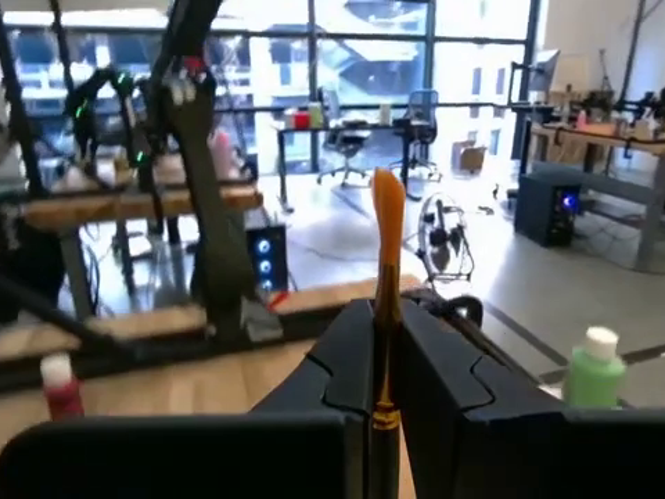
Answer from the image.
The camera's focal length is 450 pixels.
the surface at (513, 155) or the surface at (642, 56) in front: The surface at (642, 56).
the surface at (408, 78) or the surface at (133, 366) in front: The surface at (133, 366).
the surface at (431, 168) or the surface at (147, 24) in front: The surface at (147, 24).
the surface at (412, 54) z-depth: 4.87 m.
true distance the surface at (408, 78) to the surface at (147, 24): 2.69 m.
